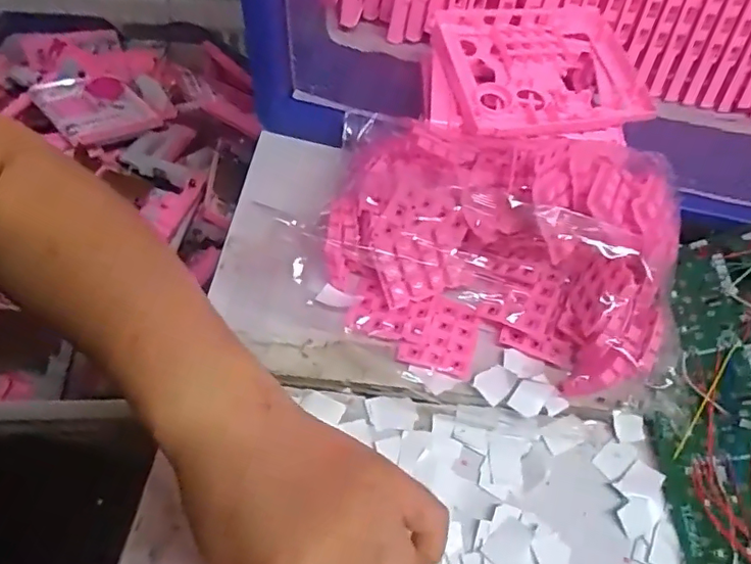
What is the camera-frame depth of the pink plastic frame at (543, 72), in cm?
47.8
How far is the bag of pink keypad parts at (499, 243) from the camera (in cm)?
40.6
